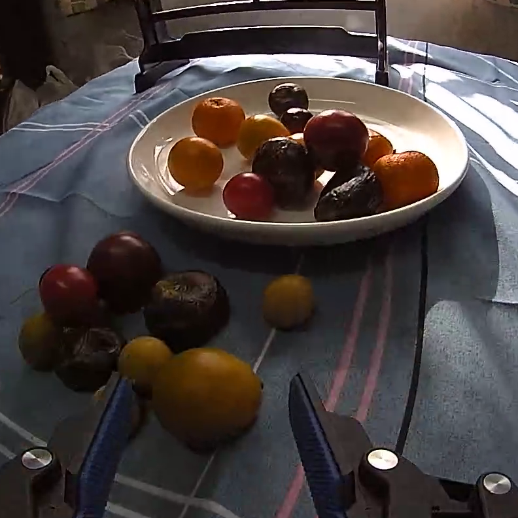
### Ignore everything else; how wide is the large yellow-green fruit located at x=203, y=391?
4.1 centimetres

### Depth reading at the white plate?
29.6 centimetres

